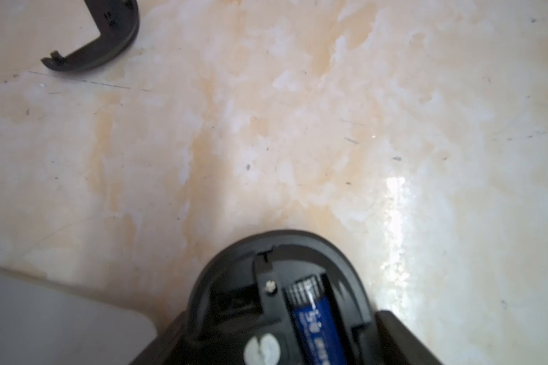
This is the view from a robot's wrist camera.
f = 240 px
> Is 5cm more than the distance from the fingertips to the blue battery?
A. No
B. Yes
B. Yes
